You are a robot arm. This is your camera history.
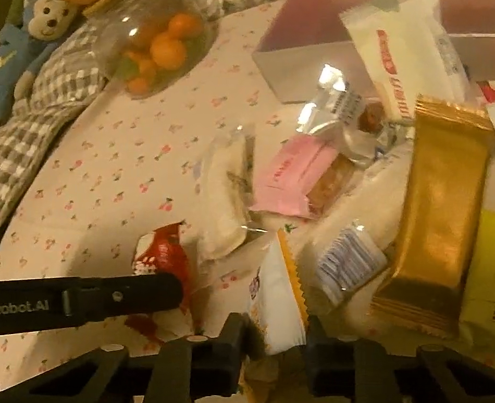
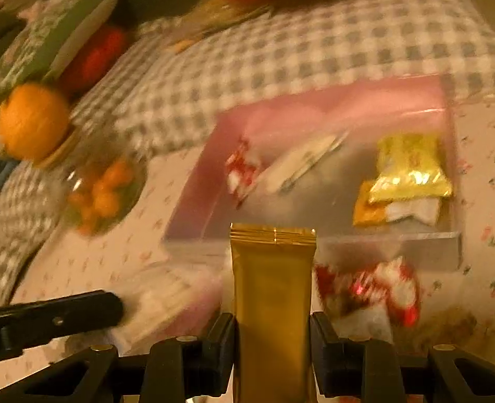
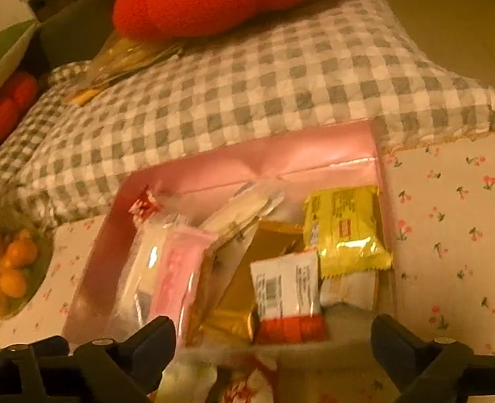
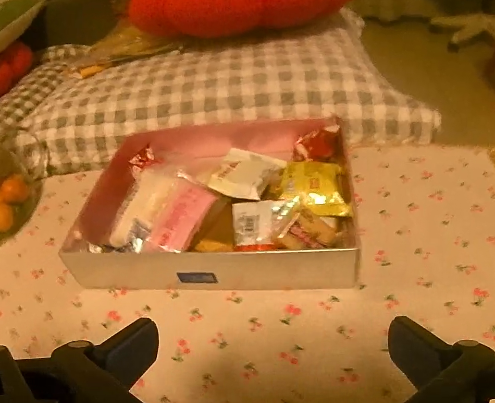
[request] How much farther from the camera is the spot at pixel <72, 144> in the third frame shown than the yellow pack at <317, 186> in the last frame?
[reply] 4.3 inches
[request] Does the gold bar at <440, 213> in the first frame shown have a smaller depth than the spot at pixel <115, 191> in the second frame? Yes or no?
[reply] Yes
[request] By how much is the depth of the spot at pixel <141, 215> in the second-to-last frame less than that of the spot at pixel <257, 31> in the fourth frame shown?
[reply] 9.0 inches
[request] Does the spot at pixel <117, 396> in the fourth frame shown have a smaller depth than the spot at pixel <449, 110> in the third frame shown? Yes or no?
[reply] Yes
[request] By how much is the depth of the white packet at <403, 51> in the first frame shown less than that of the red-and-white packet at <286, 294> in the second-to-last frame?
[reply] 2.4 inches
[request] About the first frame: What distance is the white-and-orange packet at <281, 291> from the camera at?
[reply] ~4.9 inches
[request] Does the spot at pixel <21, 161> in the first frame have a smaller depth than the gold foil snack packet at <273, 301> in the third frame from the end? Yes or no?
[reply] No
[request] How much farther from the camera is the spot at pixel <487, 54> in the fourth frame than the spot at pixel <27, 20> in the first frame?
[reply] 33.3 inches
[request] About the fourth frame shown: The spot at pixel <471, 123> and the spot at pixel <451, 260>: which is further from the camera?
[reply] The spot at pixel <471, 123>
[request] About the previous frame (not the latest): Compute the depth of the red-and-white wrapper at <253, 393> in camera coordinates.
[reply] ~7.7 inches
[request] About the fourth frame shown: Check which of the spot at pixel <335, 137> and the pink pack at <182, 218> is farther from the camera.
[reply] The spot at pixel <335, 137>
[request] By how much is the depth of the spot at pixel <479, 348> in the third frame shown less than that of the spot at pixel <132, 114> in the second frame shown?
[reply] 13.8 inches
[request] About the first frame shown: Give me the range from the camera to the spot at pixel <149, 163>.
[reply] ~13.4 inches
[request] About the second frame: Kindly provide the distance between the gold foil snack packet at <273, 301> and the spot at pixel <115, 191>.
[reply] ~16.3 inches
